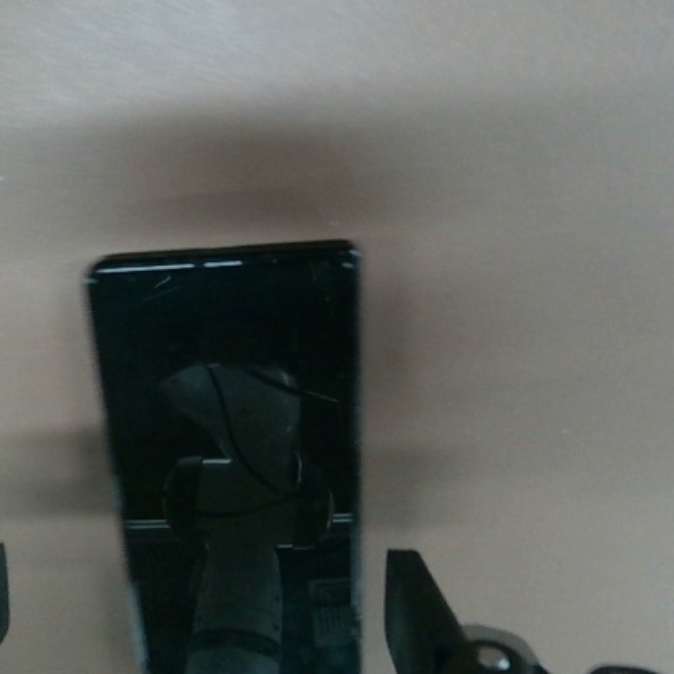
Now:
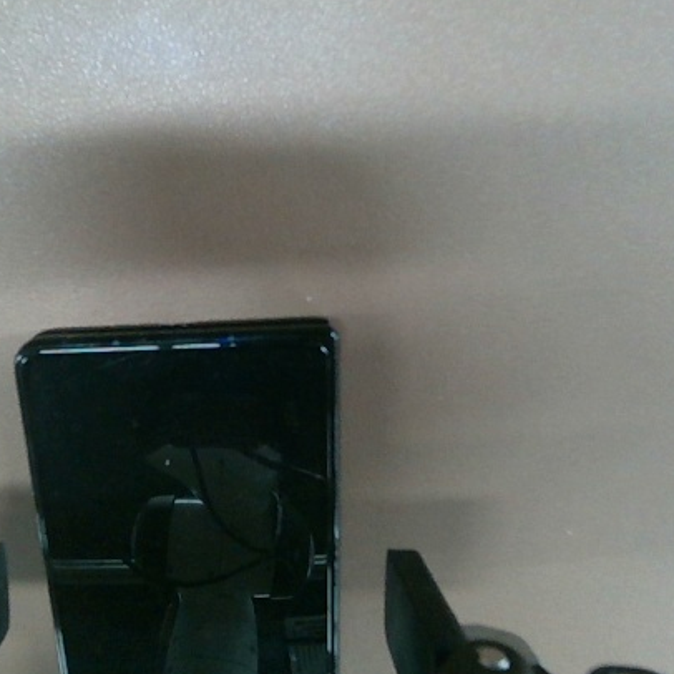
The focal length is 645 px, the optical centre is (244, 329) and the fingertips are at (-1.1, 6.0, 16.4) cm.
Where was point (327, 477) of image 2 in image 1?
[346, 403]
